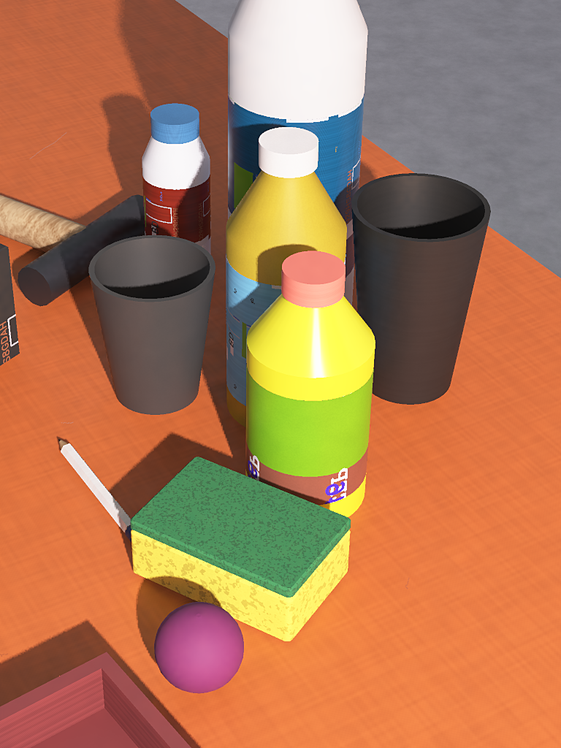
Input: From this photo, how wide is the bottle at 310,388 in cm? Tell me briefly.
Output: Maybe 6.1 cm.
Input: Would a 4 cm slot accommodate the cup at 416,277 widthwise?
Output: no
Input: whats closer to the camera the hammer at 64,243 or the bottle at 310,388
Tell me briefly.
Output: The bottle is in front.
Input: how long is the cup at 416,277 actually, not in the image
In cm, please. Tell me briefly.
Output: My estimate is 12.8 cm.
Input: What distance separates the cup at 416,277 from the camera in cm? Tell me briefly.
Output: About 76.1 cm.
Input: Longest visible extent of the bottle at 310,388 in cm? Tell me briefly.
Output: 12.5 cm.
